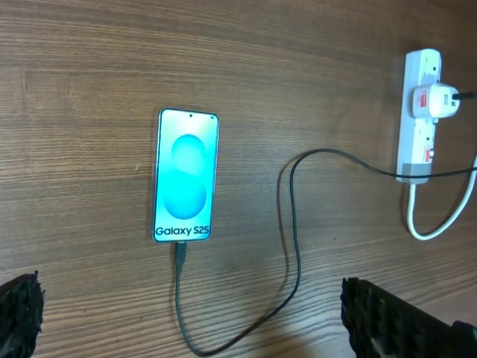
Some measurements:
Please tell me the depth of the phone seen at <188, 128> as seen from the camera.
0.355 meters

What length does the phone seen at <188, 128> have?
0.144 meters

